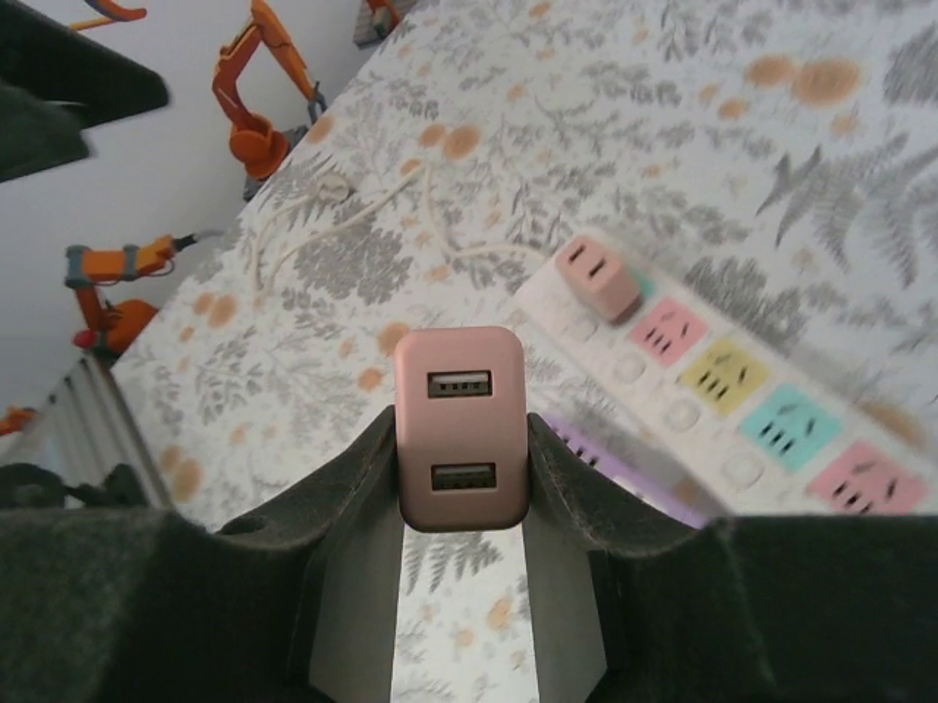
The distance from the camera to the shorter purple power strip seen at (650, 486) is 0.309 meters.
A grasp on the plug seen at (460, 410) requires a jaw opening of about 0.025 meters.
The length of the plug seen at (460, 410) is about 0.040 meters.
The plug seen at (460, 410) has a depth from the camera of 0.111 meters.
